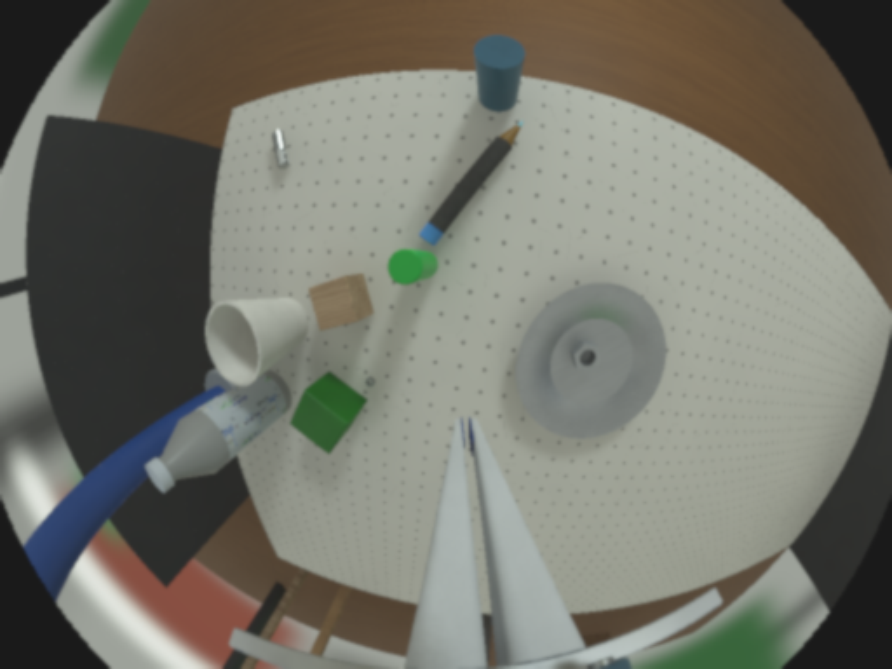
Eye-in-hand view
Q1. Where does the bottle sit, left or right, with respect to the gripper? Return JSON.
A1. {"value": "left"}

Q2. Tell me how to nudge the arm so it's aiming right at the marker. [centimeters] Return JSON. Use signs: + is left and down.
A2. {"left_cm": -1.4, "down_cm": -12.6}

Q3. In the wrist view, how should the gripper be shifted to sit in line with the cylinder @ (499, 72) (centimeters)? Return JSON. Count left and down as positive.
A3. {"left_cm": -3.3, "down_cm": -21.5}

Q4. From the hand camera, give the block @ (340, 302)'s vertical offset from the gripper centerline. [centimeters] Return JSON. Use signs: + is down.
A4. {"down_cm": -2.6}

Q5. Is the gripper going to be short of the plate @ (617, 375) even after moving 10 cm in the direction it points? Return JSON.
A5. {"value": true}

